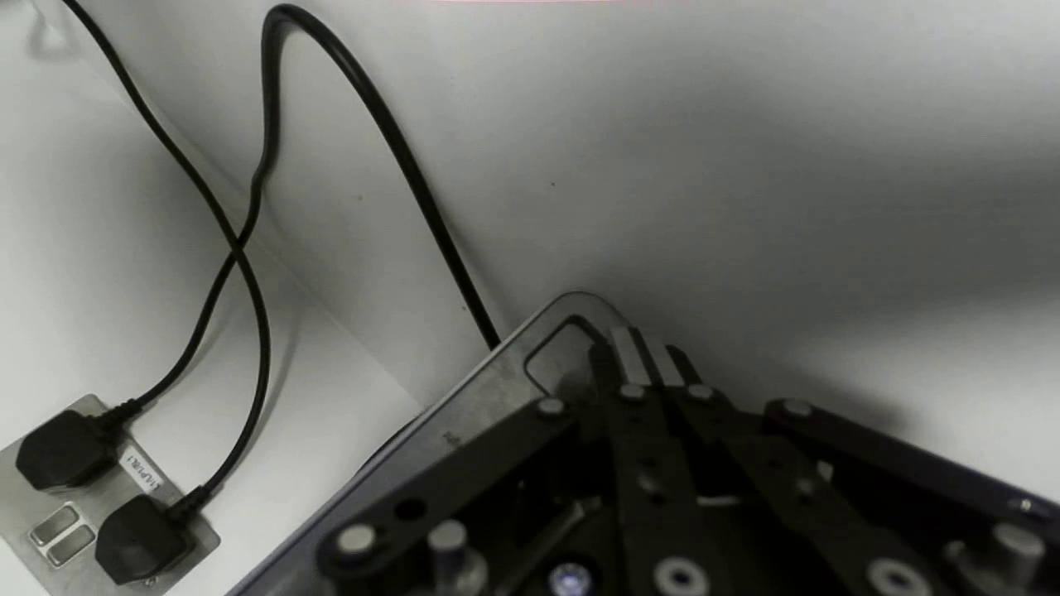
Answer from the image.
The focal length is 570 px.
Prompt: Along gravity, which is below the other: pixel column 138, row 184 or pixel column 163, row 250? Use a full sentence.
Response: Of pixel column 138, row 184 and pixel column 163, row 250, pixel column 138, row 184 is lower.

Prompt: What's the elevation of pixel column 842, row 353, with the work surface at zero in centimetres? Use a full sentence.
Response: Relative to the work surface, the height of pixel column 842, row 353 is 0.0 centimetres.

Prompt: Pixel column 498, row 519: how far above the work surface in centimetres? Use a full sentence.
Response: Relative to the work surface, the height of pixel column 498, row 519 is 10.0 centimetres.

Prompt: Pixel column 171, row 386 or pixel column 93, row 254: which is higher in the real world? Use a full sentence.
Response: The one that's higher is pixel column 171, row 386.

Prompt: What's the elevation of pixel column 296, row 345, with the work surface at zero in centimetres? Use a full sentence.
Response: Pixel column 296, row 345 is 3.8 centimetres above the work surface.

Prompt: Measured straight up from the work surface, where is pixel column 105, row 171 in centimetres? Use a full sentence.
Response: Pixel column 105, row 171 is 5.2 centimetres above the work surface.

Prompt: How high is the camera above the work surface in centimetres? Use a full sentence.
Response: The camera is 12.5 centimetres above the work surface.

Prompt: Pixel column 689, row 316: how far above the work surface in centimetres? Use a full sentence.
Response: Pixel column 689, row 316 is 0.0 centimetres above the work surface.

